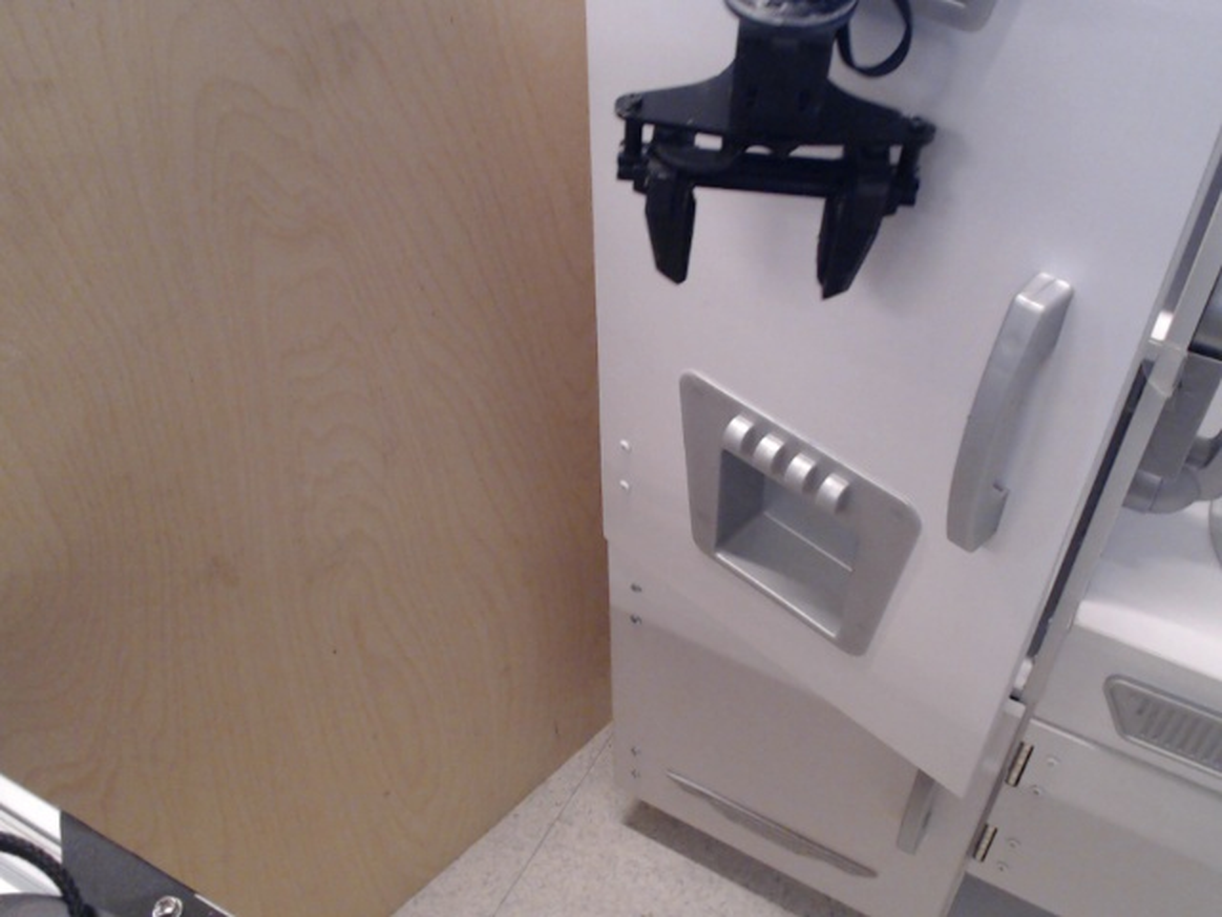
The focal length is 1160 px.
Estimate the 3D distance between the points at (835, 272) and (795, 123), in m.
0.062
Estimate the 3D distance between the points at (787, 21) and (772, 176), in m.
0.067
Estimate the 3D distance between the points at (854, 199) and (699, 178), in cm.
5.3
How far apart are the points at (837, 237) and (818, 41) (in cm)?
7.3
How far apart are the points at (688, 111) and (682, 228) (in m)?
0.040
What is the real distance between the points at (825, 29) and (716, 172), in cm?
6.9
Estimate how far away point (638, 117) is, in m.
0.381
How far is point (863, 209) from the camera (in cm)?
38.8
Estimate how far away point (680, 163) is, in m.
0.392
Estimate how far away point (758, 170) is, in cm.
39.3
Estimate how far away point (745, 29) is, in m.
0.348
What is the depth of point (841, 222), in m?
0.393
